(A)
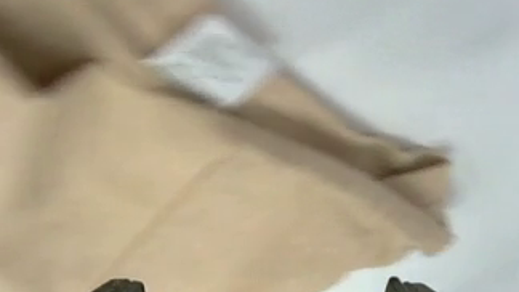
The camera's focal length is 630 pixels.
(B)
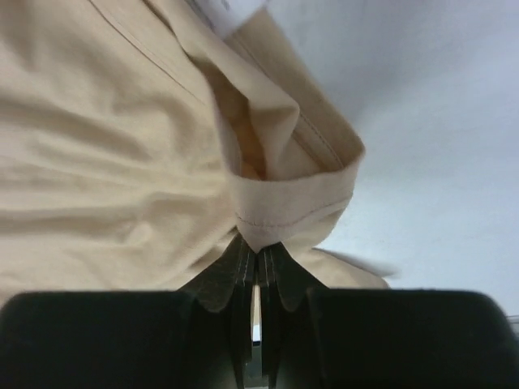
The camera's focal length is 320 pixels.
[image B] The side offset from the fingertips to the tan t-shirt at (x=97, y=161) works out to 3.5 inches to the left.
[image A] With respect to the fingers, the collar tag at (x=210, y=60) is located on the left.
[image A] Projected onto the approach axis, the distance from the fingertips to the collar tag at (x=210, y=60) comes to 3.2 inches.
